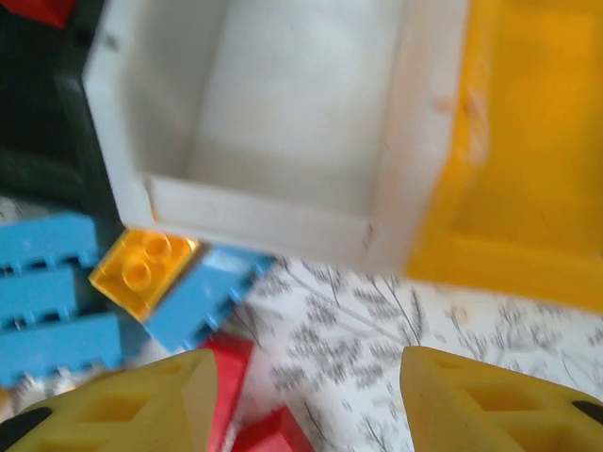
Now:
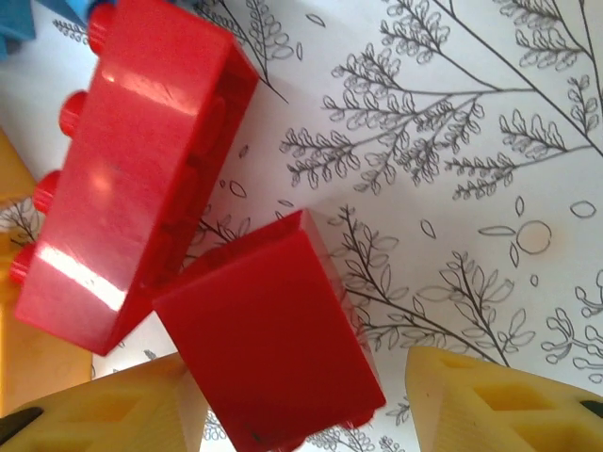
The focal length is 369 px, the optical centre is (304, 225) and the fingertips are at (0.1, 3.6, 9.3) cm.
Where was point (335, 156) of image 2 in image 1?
[296, 377]
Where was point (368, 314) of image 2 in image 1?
out of view
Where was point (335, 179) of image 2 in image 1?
[297, 388]
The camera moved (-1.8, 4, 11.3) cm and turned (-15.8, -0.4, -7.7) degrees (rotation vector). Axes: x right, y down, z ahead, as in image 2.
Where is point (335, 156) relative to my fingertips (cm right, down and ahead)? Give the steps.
Match in image 1: (296, 377)
Lens distortion: small
With the camera's turn undone = (296, 377) rotated by (15.8, 0.4, 7.7) degrees = (287, 266)
Parallax in y = 266 − 156 = 110 px
Pixels from centre = 266 − 225 = 41 px
Depth = (focal length × move down − pixels from centre × move ahead) / parallax = (369 × 4 − 41 × 11.3) / 110 = (1476 − 463.3) / 110 = 1012.7 / 110 = 9.2 cm
Right of the camera = (x − centre x) × depth / focal length = (335 − 304) × 9.2 / 369 = 0.8 cm
Down from the camera = (y − centre y) × depth / focal length = (156 − 225) × 9.2 / 369 = -1.7 cm
From the fingertips = (right, down, depth) − fingertips = (0.8, -1.7, 9.2) − (0.1, 3.6, 9.3) = (0.7, -5.3, -0.1) cm
Would the fingertips close on that exact spot? no
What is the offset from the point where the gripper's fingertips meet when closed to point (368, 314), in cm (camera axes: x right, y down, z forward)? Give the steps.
Match in image 1: out of view, so can't triangulate
Depth ≈ 10.0 cm
Right of the camera = (x − centre x) × depth / focal length = (368 − 304) × 10.0 / 369 = 1.7 cm
Down from the camera = (y − centre y) × depth / focal length = (314 − 225) × 10.0 / 369 = 2.4 cm
From the fingertips = (right, down, depth) − fingertips = (1.7, 2.4, 10.0) − (0.1, 3.6, 9.3) = (1.6, -1.2, 0.7) cm
Would the fingertips close on that exact spot? maybe
